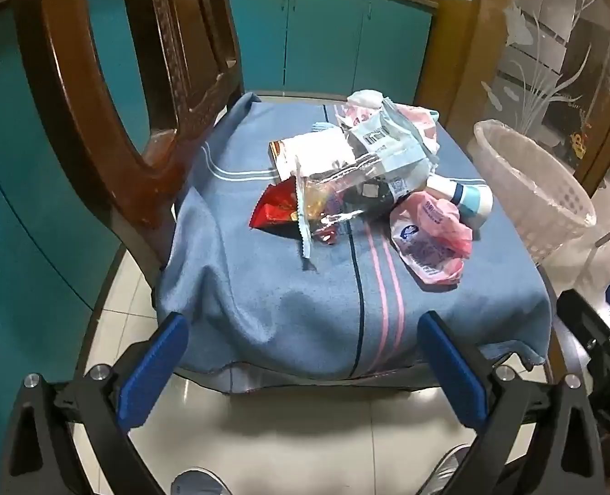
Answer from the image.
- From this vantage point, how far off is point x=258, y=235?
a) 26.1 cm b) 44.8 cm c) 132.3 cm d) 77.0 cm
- a)
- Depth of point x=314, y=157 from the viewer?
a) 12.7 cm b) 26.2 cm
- b)
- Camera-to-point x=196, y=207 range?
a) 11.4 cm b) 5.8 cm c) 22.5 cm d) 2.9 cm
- c)
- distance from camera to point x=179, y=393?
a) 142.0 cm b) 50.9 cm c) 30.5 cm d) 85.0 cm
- b)
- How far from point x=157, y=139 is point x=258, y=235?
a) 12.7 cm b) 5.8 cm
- a)
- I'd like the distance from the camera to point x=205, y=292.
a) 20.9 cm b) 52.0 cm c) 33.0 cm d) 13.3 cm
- a)
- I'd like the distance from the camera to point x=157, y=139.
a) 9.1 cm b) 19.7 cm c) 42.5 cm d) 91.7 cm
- b)
